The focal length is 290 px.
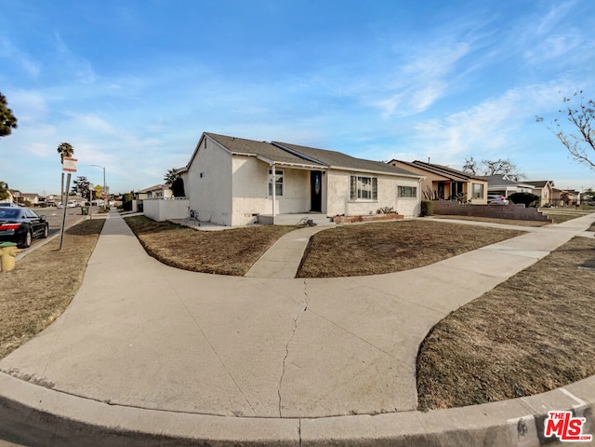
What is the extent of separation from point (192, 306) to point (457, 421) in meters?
3.76

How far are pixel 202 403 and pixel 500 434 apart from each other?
2285 millimetres

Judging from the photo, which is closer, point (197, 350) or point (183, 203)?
point (197, 350)

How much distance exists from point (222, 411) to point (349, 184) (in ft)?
52.1

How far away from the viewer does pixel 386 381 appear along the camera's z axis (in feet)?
8.71

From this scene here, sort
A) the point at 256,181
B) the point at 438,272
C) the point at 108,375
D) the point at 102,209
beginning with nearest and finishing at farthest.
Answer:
the point at 108,375 → the point at 438,272 → the point at 256,181 → the point at 102,209

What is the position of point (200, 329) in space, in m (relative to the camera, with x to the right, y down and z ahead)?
(-1.27, 1.38, 3.77)

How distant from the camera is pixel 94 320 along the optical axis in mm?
4074

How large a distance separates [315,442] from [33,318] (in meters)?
4.39

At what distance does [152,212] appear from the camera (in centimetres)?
2172

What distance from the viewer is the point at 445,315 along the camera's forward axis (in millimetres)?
4094

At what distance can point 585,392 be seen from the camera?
2436 millimetres

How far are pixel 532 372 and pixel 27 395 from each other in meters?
4.53

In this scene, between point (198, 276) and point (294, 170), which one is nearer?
point (198, 276)

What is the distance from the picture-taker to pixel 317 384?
264 centimetres

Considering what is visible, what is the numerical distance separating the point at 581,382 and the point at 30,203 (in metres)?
100

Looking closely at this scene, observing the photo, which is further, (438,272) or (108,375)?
(438,272)

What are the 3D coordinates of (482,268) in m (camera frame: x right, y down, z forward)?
(4.30, 1.04, 6.68)

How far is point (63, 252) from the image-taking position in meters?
9.11

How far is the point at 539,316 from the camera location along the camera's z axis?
3.99 metres

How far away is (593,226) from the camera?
1563cm

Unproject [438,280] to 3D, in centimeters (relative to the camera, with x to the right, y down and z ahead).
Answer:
(281, 114, 576)

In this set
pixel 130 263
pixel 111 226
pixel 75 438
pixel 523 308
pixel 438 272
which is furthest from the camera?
pixel 111 226
